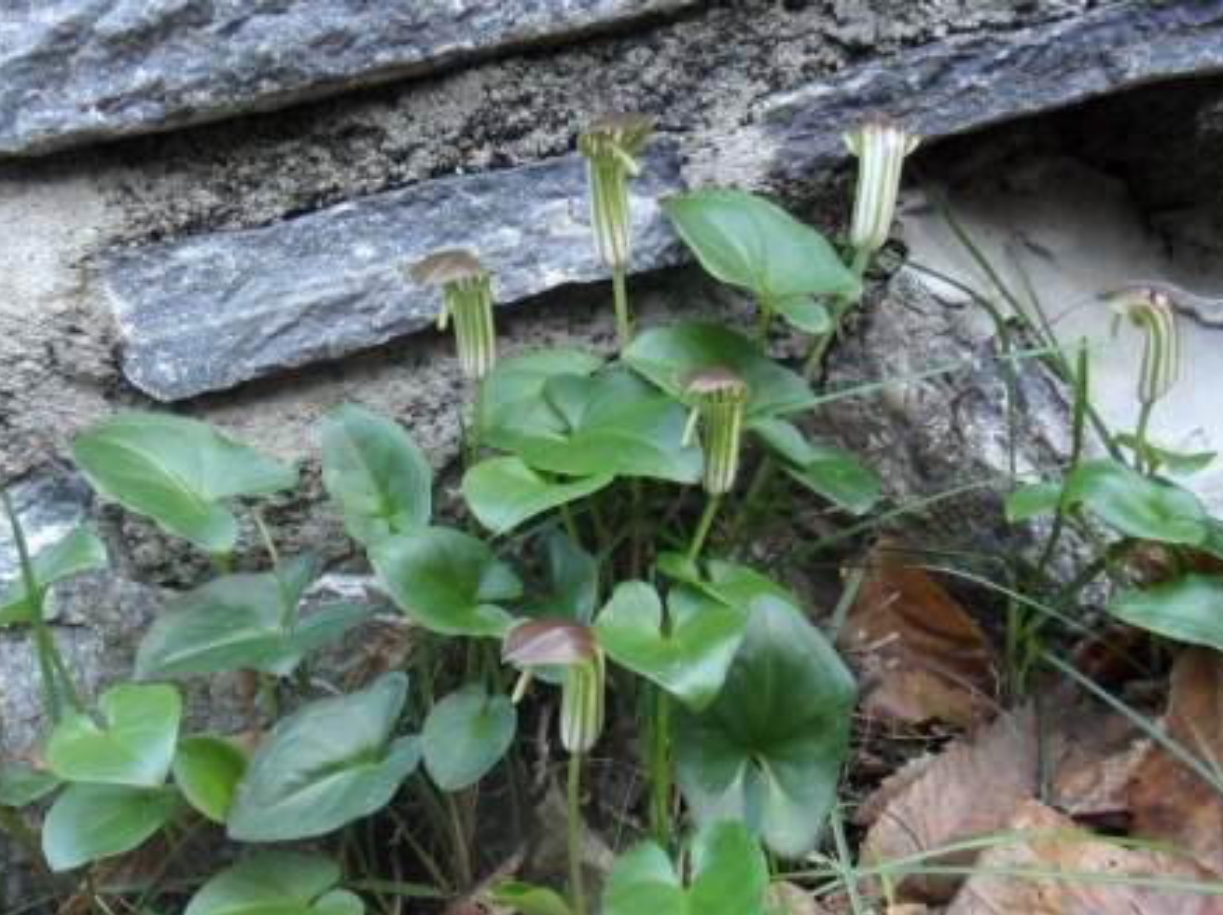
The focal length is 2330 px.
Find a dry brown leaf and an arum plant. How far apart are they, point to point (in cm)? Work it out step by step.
Dry brown leaf: at (958, 801), depth ≈ 70.5 cm
Arum plant: at (611, 197), depth ≈ 67.6 cm
Gap in the image plane ≈ 20.8 cm
Depth gap = 70.5 − 67.6 = 2.9 cm
Straight-line distance = √(gap in the image plane² + depth gap²) = √(20.8² + 2.9²) = 21.0 cm
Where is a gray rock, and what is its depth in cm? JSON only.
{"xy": [365, 272], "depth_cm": 70.8}
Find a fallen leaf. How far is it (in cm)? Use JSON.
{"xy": [916, 650], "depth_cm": 75.0}
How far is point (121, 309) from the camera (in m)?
0.707
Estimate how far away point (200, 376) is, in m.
0.709
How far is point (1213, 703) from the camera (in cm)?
70.0
